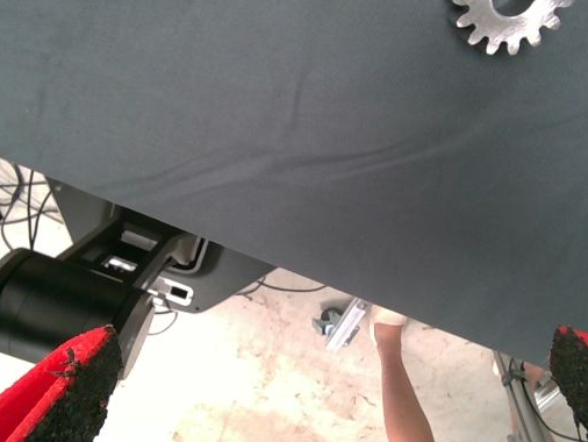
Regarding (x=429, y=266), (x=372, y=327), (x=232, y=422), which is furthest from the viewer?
(x=232, y=422)

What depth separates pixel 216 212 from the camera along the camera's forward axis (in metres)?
0.245

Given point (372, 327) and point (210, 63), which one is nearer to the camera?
point (210, 63)

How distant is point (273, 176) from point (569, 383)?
0.166 m

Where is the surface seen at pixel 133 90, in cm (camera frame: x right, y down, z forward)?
(-7.6, -6.2, 21.5)

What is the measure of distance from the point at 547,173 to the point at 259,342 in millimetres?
1398

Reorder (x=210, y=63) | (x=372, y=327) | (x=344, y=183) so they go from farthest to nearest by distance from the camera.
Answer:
(x=372, y=327), (x=344, y=183), (x=210, y=63)

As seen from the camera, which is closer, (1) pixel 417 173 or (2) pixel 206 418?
(1) pixel 417 173

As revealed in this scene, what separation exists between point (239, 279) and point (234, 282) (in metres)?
0.014

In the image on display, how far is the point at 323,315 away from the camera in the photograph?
1.354 metres

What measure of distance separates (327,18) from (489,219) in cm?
12.7

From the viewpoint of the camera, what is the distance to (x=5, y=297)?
1.553ft

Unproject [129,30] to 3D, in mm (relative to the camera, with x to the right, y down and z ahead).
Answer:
(-73, -85, 202)

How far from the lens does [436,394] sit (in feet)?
5.012

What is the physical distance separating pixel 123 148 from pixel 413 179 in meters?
0.147

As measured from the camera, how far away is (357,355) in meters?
1.503

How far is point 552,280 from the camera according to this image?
0.804 ft

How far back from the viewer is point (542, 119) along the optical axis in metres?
0.202

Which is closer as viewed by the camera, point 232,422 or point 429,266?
point 429,266

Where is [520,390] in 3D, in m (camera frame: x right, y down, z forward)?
(0.502, 0.376, 0.968)

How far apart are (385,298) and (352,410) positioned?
155.8cm

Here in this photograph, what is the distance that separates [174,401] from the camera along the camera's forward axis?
1744 millimetres

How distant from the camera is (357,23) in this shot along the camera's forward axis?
0.626 feet
